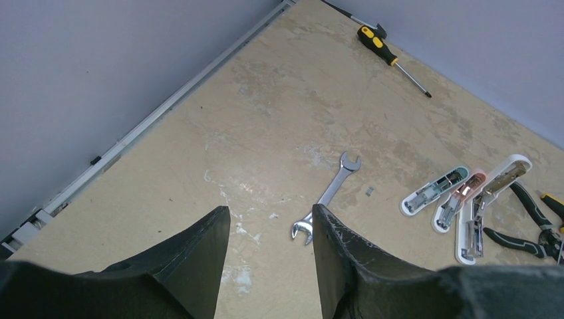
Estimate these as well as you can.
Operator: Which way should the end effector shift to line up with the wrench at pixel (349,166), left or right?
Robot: Right.
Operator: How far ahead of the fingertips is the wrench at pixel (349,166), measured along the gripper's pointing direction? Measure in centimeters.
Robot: 21.7 cm.
